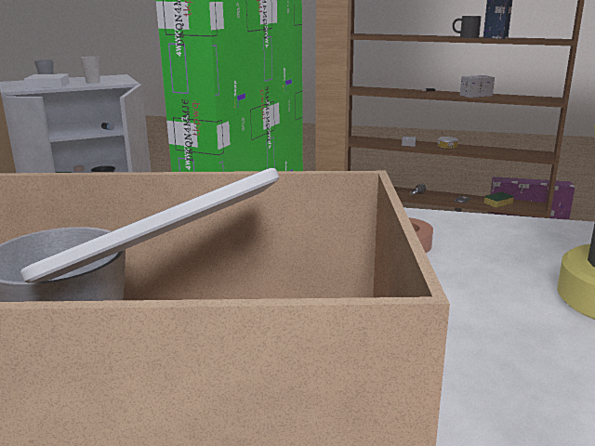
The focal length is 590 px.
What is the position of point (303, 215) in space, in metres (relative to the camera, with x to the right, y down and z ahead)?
(0.005, -0.006, 0.447)

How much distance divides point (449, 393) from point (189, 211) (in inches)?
8.13

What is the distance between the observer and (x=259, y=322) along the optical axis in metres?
0.26

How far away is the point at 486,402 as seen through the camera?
1.233 feet

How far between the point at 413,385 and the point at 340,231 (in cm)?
19.5

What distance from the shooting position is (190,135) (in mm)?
539

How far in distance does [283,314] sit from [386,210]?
163mm

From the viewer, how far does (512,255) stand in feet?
1.90

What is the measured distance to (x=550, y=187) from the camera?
2.33 metres

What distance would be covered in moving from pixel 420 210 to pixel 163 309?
1.619 feet

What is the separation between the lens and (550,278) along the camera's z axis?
21.07 inches

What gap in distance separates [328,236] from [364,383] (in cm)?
19.4

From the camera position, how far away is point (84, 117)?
2.55m

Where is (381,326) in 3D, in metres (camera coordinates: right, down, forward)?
(0.037, 0.046, 0.259)

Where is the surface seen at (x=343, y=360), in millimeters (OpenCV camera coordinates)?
(21, 62, 265)

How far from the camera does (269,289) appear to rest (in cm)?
47.0

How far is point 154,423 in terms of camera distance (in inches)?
10.94
